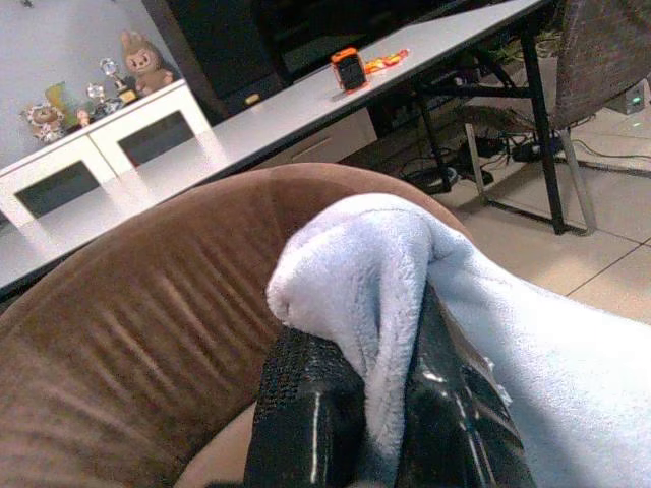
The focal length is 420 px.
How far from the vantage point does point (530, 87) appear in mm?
1120

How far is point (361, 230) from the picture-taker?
7.0cm

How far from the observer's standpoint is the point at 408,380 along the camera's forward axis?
60 mm

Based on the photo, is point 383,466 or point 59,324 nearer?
point 383,466

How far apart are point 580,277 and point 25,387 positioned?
1.263 metres

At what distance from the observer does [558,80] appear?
3.517 feet

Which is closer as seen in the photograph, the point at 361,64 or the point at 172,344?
the point at 172,344

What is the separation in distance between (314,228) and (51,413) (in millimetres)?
678

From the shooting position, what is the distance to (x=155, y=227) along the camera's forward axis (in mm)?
717

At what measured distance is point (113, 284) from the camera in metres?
0.672

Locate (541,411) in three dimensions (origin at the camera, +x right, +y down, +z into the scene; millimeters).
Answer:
(44, 35, 87)

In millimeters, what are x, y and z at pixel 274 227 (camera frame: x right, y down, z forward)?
(-95, -28, 712)

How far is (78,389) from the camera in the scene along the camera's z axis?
0.609 metres

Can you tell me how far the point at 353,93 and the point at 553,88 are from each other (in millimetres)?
587

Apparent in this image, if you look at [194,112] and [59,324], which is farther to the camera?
[194,112]

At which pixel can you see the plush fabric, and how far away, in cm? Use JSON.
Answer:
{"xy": [356, 273], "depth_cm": 6.5}

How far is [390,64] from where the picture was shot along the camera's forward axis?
1.035 meters

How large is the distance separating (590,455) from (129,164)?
4.800 ft
